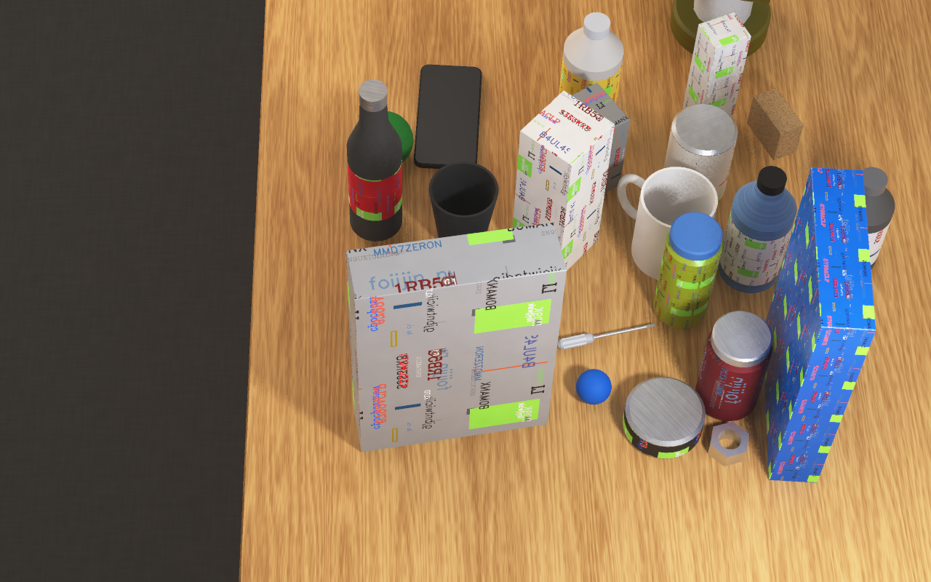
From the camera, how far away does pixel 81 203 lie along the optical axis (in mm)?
3107

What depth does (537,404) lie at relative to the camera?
197.1 cm

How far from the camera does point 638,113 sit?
7.382 ft

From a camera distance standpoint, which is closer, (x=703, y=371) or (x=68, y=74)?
(x=703, y=371)

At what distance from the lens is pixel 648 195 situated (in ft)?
6.875

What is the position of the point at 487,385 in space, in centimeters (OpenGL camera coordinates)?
(2.3, -9.6, -191.8)

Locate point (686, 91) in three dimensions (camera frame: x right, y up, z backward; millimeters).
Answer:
(257, 232, -2186)

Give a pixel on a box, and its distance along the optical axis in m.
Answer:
(718, 62), 2.099 m

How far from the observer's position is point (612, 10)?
2.339 meters

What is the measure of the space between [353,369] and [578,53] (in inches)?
18.91

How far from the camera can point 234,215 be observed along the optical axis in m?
3.102

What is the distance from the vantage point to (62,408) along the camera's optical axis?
9.490 ft

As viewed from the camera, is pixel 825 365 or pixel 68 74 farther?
pixel 68 74

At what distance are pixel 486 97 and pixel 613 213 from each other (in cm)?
22.3

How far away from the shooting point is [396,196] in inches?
82.04

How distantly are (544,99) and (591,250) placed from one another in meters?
0.225

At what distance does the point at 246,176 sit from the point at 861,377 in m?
1.383

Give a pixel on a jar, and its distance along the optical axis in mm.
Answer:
(734, 365), 1924 mm

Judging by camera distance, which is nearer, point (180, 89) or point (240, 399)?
point (240, 399)
